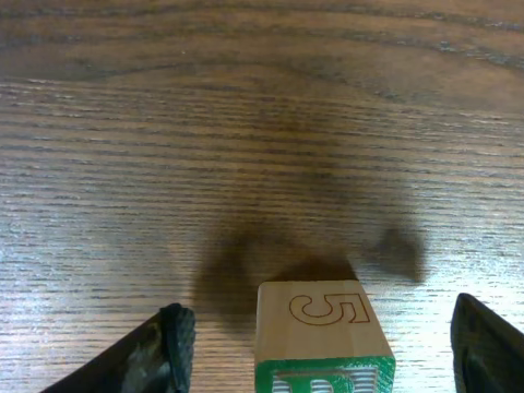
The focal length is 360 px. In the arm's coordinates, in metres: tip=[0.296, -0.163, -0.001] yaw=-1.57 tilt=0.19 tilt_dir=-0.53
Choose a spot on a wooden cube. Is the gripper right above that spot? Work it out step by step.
Wooden cube: pixel (323, 349)
Where the gripper would land: (307, 322)
Error right in the picture ~ 0.002 m
Error up in the picture ~ 0.006 m (measured in the arm's xy plane; from this camera angle, the point appears below the landing spot)
Picture right, in the arm's axes = (cos(yaw), sin(yaw)) = (cos(-1.57), sin(-1.57)) = (0.001, -1.000)
Picture up, in the arm's axes = (-sin(yaw), cos(yaw)) = (1.000, 0.001)
Move = error right * picture right + error up * picture up = 0.002 * (0.001, -1.000) + 0.006 * (1.000, 0.001) = (0.006, -0.002) m
New position = tip + move = (0.296, -0.163) + (0.006, -0.002) = (0.302, -0.165) m
Distance to move = sqrt(0.006**2 + (-0.002)**2) = 0.006 m
Lined up (within 0.02 m)? 0.006 < 0.02, so yes
